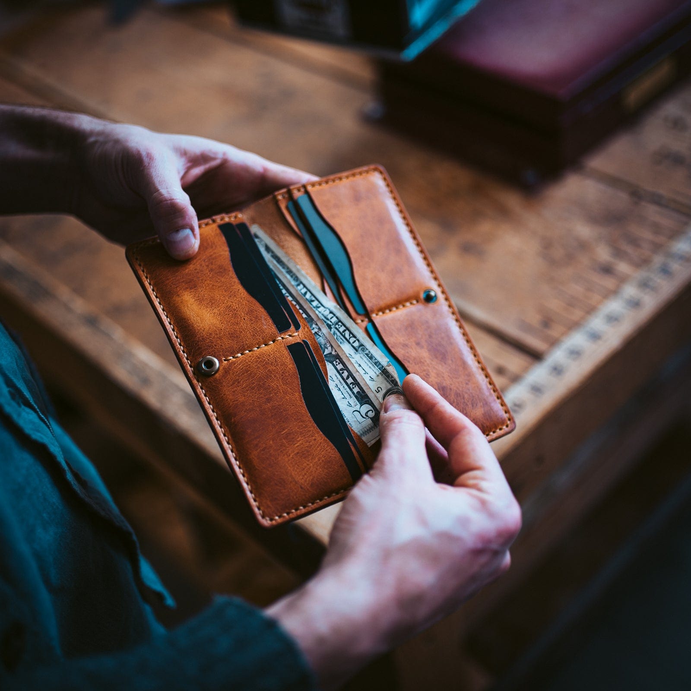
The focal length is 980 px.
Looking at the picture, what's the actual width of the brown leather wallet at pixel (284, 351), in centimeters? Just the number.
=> 16.9
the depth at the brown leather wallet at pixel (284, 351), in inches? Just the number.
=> 23.0
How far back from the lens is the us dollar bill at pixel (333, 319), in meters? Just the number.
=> 0.603
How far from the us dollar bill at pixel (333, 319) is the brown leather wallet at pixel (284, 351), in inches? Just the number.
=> 1.6
